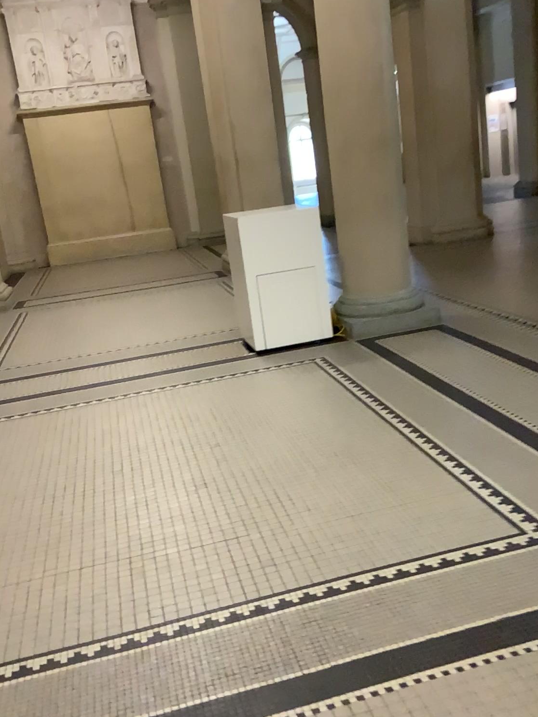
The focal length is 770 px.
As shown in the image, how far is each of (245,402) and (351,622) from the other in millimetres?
2373

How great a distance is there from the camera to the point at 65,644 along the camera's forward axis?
239 centimetres

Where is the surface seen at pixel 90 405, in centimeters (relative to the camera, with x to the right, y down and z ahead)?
(-114, 30, 497)

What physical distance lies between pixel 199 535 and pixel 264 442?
98 centimetres

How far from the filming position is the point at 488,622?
218 centimetres

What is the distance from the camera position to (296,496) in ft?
10.5

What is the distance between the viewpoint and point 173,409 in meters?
4.64

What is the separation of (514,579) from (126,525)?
154cm

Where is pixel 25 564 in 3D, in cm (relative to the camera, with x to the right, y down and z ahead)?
(-92, 78, 293)

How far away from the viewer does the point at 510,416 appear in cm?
372

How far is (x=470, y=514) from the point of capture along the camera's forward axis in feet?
9.27

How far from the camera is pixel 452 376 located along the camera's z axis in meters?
4.45

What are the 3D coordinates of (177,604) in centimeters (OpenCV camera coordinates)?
(-30, 80, 252)

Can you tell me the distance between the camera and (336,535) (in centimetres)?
282

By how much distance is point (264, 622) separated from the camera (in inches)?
92.5
